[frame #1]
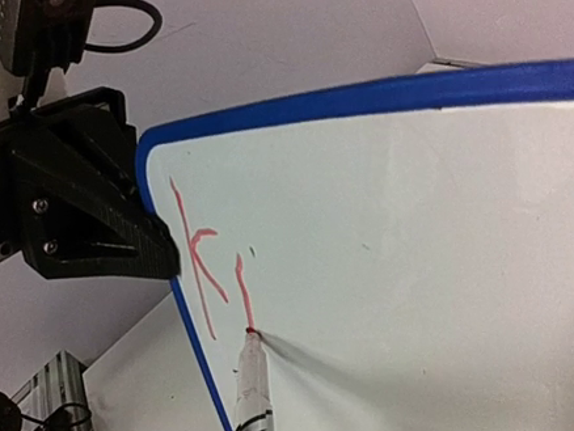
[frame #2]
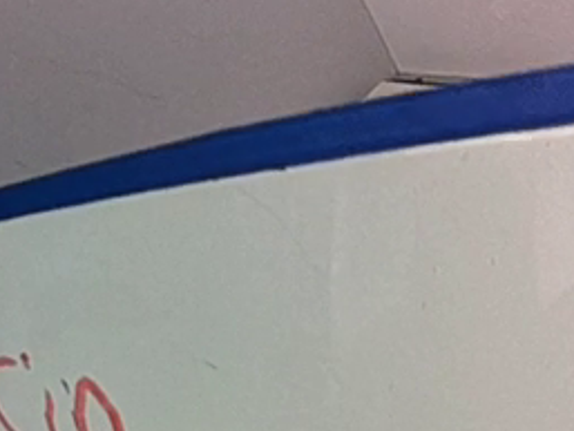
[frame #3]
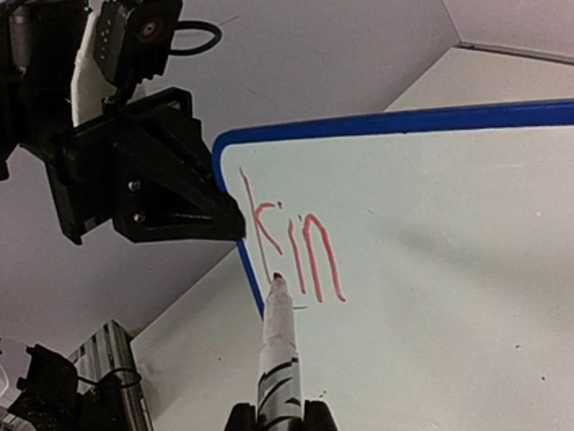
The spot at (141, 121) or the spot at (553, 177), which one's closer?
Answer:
The spot at (553, 177)
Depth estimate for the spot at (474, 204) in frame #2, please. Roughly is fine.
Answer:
3 inches
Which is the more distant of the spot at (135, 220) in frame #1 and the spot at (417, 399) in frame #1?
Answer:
The spot at (135, 220) in frame #1
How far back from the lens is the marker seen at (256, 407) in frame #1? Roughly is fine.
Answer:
4 inches
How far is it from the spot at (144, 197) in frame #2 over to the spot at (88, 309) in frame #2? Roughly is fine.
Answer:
1 inch
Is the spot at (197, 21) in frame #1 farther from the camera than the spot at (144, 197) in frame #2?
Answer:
Yes
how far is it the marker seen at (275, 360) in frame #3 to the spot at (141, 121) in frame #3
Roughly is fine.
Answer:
7 inches
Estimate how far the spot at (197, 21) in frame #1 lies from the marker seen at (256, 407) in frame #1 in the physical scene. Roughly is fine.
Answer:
21 inches
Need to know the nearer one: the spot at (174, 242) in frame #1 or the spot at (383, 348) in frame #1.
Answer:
The spot at (383, 348) in frame #1
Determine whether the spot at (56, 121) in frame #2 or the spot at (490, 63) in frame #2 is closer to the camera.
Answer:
The spot at (56, 121) in frame #2
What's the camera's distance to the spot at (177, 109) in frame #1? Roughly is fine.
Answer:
22 inches
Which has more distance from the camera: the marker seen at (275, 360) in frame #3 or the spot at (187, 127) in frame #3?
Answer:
The spot at (187, 127) in frame #3
